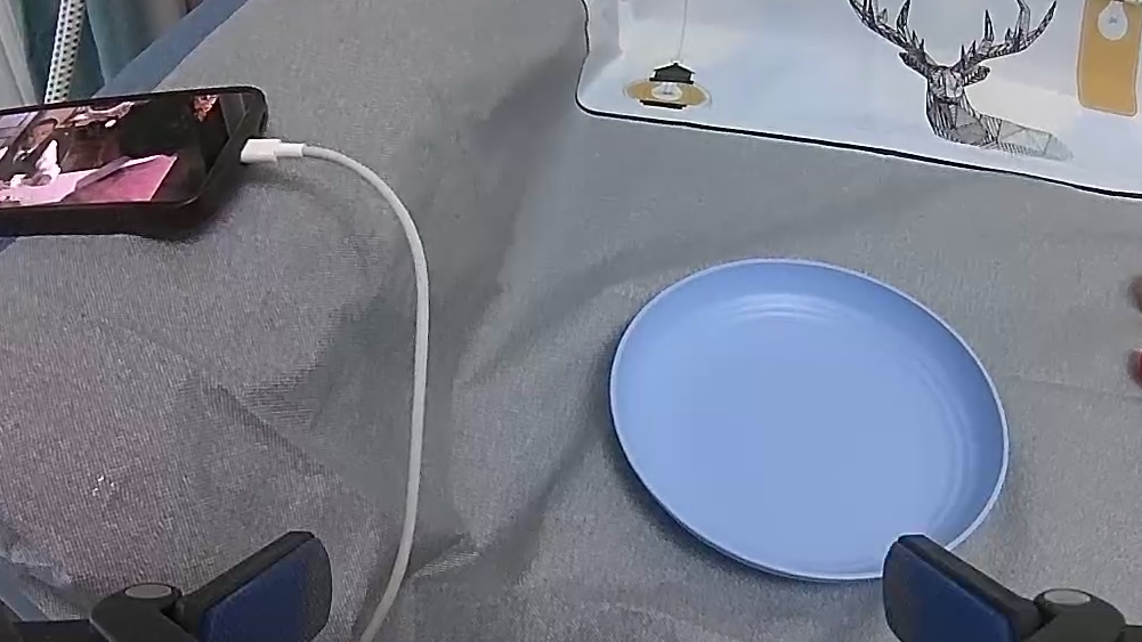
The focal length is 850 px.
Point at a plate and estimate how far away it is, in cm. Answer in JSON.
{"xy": [809, 416], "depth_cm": 40.9}
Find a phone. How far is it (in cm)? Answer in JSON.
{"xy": [89, 162], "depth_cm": 26.5}
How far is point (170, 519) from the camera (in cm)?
21.7
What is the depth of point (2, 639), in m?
0.072
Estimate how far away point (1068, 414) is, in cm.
42.0
